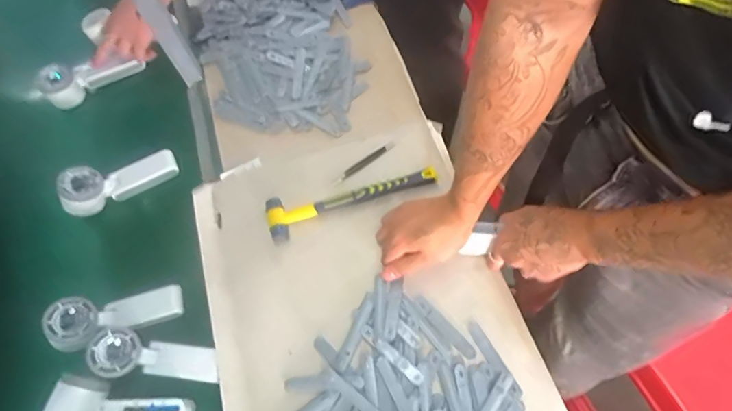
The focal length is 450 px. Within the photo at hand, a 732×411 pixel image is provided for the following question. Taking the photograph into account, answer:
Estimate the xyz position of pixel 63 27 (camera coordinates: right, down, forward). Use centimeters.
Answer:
(-73.2, -43.2, 109.6)

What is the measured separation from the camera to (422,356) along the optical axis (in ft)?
1.81

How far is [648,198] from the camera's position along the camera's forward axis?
48.9 cm

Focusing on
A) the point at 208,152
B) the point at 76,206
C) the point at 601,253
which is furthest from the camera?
the point at 208,152

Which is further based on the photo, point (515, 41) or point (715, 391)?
point (715, 391)

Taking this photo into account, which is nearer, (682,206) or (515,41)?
(515,41)

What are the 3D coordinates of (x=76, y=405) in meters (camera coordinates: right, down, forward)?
(-0.340, 0.234, 0.532)

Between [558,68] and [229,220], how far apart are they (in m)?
0.48

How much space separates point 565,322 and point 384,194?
0.34 meters

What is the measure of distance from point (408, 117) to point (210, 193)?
12.69 inches

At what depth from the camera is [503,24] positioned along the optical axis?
35.8 cm

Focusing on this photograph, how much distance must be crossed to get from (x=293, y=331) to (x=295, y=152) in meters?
0.27

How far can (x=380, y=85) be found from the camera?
73.0 cm

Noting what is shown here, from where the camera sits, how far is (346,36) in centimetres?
78.9

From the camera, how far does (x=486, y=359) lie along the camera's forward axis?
54.5 centimetres

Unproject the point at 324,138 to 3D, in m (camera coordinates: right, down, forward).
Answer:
(-0.064, -0.105, 0.705)

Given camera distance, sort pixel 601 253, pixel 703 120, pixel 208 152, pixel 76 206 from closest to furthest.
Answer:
pixel 703 120 < pixel 601 253 < pixel 76 206 < pixel 208 152

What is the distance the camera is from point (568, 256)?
0.50m

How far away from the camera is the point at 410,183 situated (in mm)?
643

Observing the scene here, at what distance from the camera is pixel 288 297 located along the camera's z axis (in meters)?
0.60

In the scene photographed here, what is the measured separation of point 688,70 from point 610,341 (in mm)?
442

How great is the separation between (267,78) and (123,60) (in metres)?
0.27

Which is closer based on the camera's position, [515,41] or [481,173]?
[515,41]
